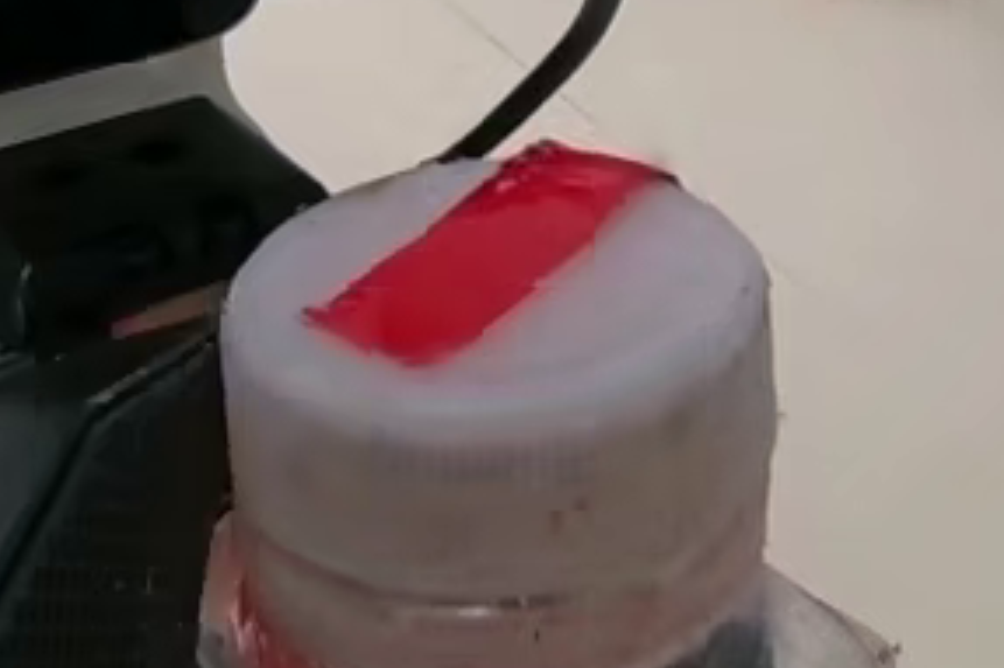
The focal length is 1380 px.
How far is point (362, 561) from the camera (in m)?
0.089
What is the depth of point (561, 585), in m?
0.090
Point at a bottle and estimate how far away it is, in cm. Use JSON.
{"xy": [512, 666], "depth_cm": 9.2}
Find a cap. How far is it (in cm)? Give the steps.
Position in the image: (498, 372)
Edge pixels: (234, 447), (775, 405)
Apparent size = √((775 - 234)² + (447 - 405)²) = 543 px
Physical size ≈ 3.7 cm
Distance from the camera = focal length · physical size / apparent size = 1380 · 3.7 / 543 = 9.4 cm
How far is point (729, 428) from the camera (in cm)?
9.3
